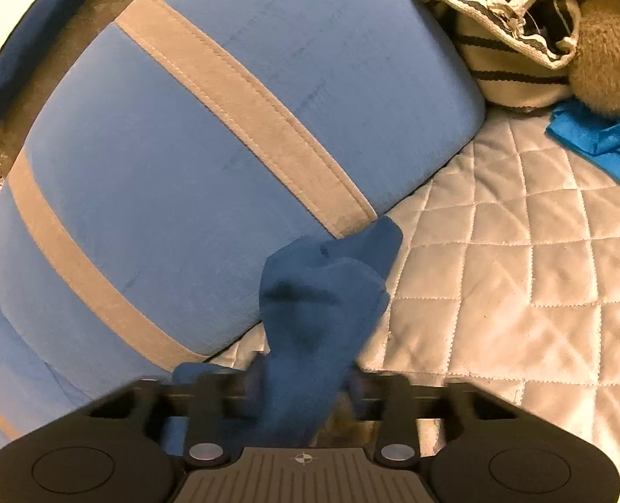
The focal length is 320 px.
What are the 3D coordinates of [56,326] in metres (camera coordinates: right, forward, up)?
(-0.275, 0.268, -0.074)

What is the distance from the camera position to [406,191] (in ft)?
0.87

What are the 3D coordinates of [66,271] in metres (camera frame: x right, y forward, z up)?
(-0.234, 0.250, -0.013)

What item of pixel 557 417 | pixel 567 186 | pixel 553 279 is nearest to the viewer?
pixel 557 417

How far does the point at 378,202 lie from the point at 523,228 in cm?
12.0

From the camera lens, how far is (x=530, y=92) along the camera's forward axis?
204mm

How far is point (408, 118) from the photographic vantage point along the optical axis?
0.780ft

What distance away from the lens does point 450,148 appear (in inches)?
10.02

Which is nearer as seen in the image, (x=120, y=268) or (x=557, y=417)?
(x=557, y=417)

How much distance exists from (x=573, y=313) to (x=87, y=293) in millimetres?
376

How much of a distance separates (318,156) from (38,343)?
0.38m

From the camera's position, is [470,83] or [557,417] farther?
[470,83]

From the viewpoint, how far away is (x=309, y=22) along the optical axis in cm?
20.5

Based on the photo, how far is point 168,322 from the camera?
0.28m

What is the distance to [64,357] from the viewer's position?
11.13 inches

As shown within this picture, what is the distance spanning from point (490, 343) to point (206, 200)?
217 mm

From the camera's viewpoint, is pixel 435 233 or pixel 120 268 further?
pixel 120 268

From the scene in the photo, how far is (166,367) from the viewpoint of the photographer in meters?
0.30

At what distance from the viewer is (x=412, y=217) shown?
9.79 inches

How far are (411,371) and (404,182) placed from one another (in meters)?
0.16

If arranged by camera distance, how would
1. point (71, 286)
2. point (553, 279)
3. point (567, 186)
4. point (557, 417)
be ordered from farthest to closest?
point (71, 286), point (567, 186), point (553, 279), point (557, 417)

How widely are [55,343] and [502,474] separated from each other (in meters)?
0.41

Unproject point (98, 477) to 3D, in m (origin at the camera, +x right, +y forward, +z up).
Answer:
(-0.037, 0.038, -0.039)
